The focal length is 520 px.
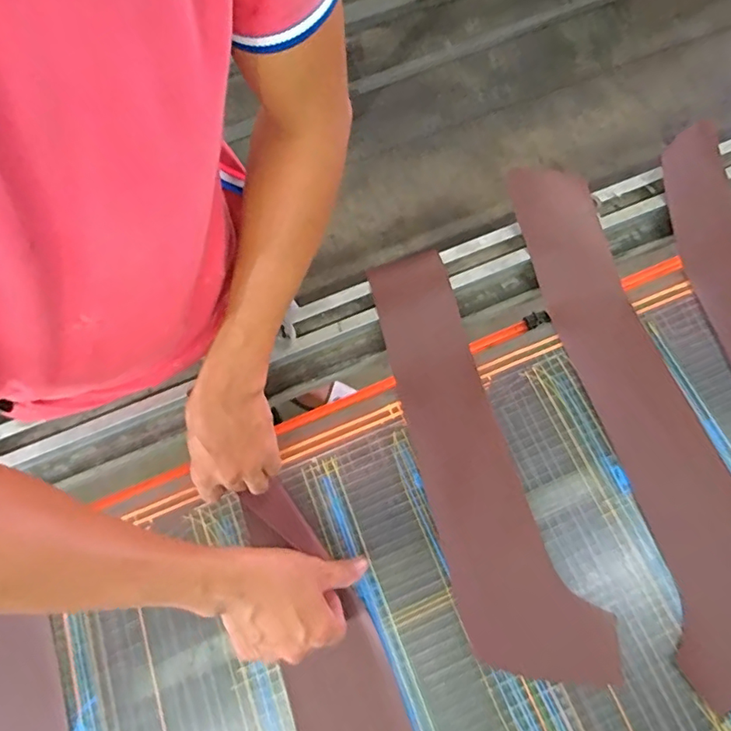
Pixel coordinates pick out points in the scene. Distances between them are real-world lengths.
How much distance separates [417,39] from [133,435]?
147.6 cm

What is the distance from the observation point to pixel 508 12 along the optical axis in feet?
5.132

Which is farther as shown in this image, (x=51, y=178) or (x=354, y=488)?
(x=354, y=488)

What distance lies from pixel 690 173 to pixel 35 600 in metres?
0.743

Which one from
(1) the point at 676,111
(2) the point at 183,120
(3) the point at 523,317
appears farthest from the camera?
(1) the point at 676,111

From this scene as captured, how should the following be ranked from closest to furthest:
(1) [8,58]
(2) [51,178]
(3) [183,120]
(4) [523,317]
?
(1) [8,58] < (2) [51,178] < (3) [183,120] < (4) [523,317]

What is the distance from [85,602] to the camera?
1.156ft

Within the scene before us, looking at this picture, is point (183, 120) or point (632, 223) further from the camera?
point (632, 223)

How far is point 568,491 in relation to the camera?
555 millimetres

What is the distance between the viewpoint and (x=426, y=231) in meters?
1.497

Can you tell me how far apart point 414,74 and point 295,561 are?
62.99 inches

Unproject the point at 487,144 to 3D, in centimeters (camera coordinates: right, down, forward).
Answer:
(38.0, -69.0, 155.5)

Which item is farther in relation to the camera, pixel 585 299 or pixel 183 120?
pixel 585 299

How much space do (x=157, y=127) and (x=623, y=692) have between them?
1.936 feet

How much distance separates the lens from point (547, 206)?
579mm

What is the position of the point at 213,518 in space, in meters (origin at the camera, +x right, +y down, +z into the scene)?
(-0.159, 0.157, 0.568)

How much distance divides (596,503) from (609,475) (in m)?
0.032

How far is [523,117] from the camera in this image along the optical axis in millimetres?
1558

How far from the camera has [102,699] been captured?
524 mm

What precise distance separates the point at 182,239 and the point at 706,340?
571 mm

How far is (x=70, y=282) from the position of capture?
301mm

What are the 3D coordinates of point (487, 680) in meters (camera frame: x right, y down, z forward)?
(0.113, 0.290, 0.512)

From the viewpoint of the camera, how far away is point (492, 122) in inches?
61.91
